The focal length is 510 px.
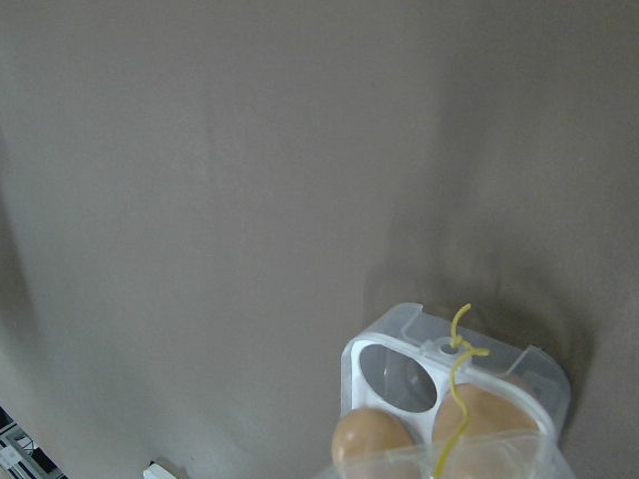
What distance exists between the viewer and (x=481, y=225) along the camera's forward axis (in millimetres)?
219

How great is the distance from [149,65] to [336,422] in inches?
10.12

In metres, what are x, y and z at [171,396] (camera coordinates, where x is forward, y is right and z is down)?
(0.487, -0.142, 0.152)

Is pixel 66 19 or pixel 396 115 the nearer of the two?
pixel 396 115

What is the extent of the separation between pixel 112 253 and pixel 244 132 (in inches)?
8.75

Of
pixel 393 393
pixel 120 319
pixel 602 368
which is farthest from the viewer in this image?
pixel 120 319

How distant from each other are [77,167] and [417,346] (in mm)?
325

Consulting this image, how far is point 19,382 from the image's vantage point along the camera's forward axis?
841mm

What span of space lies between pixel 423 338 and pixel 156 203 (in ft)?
0.735

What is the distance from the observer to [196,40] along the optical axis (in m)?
0.277

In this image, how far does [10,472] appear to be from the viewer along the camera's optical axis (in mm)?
1508

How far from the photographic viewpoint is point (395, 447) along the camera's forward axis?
24.1cm

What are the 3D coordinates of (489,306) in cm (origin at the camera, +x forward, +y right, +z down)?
(23.3, 7.7, 3.0)

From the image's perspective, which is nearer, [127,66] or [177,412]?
[127,66]

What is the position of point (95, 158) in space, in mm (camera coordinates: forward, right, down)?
(393, -173, -63)

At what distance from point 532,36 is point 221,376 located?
332 mm

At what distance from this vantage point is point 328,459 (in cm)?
36.4

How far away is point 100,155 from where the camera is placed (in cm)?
38.5

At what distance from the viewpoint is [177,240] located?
369 mm

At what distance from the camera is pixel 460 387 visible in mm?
217

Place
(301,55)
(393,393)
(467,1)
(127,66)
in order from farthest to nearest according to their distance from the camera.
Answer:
(127,66), (393,393), (301,55), (467,1)

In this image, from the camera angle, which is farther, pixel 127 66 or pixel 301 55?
pixel 127 66

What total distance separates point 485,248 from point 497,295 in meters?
0.023
